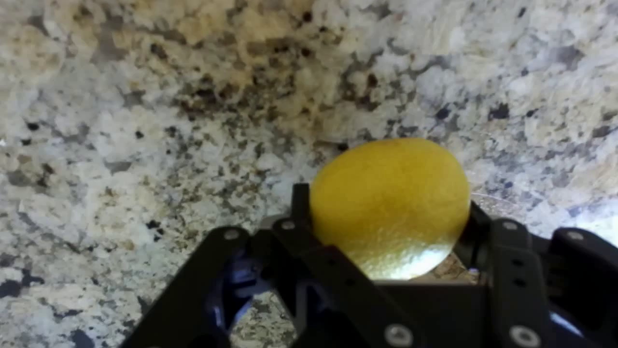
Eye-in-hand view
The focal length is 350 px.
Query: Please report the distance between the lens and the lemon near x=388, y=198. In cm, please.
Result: 11.8 cm
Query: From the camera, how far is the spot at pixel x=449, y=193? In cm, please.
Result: 12.4 cm
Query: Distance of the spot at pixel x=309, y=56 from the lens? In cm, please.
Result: 15.9 cm
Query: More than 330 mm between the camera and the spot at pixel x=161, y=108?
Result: no
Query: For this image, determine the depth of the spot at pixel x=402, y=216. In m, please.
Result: 0.118 m
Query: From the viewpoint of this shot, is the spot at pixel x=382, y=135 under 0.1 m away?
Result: no
